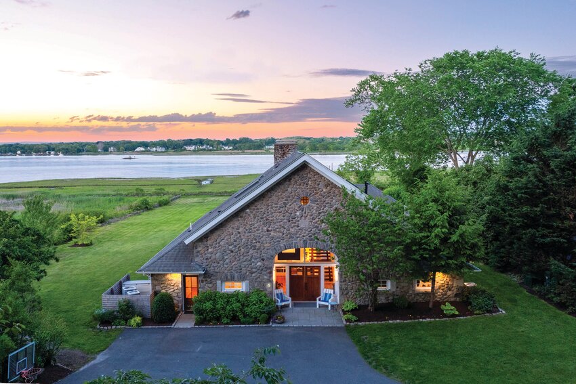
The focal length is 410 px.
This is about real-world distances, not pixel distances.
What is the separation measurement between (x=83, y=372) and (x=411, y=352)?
11.5m

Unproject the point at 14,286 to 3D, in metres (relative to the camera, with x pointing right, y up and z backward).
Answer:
(-9.75, -3.36, -14.61)

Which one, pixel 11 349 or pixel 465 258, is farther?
pixel 465 258

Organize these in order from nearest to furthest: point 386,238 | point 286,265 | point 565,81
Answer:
1. point 386,238
2. point 286,265
3. point 565,81

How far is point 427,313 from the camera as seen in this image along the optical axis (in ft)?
59.7

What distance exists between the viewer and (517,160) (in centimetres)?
2178

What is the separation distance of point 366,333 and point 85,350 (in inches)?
429

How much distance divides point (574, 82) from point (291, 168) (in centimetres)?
2919

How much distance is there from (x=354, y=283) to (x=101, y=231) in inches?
1219

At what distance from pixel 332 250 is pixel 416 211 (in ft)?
13.3

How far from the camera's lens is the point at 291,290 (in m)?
20.5

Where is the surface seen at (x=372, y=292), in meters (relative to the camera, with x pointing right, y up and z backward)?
(3.77, -4.48, -18.31)

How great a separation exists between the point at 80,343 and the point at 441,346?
13881mm

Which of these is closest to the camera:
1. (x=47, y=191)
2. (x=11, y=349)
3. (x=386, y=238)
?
(x=11, y=349)

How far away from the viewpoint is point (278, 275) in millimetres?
20406

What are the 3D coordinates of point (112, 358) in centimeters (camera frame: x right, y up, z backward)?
(-636, -603, -1481)

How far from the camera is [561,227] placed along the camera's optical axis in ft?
63.6

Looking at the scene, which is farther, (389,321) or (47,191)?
(47,191)

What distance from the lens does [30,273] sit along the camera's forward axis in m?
15.2

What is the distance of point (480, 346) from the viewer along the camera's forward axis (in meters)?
15.2

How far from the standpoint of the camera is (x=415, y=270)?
17.8 meters

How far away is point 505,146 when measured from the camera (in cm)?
3195
